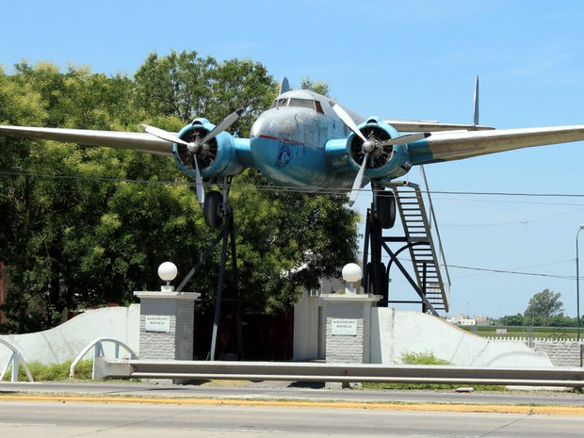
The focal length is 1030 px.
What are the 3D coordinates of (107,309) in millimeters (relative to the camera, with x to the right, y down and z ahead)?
(-4889, 2400, 27512)

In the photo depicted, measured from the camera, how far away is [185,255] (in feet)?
122

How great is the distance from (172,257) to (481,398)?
1906 cm

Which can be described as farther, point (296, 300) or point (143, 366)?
point (296, 300)

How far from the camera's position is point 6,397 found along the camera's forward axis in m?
17.7

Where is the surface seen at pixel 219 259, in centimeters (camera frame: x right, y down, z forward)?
(-265, 147, 3742)

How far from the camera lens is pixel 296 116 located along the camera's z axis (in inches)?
1047

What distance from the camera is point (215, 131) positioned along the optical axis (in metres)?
27.1

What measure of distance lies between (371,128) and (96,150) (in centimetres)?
1470

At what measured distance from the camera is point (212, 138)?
1094 inches

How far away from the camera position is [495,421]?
14171mm

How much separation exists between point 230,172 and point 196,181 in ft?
4.17

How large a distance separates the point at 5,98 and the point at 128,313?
1325 centimetres

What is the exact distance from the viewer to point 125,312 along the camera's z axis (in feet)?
89.0

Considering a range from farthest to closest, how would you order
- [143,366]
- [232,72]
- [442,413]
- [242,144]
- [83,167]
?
[232,72]
[83,167]
[242,144]
[143,366]
[442,413]

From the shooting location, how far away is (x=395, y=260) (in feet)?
97.0

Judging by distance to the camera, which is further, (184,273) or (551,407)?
(184,273)

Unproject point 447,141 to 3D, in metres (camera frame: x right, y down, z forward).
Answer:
(4.16, -2.06, 27.20)

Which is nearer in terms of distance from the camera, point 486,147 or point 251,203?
point 486,147

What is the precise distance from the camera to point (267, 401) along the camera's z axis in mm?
17605

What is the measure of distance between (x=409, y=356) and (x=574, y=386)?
4.69 meters

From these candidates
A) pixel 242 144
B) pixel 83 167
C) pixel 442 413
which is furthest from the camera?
pixel 83 167

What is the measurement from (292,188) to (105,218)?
927cm
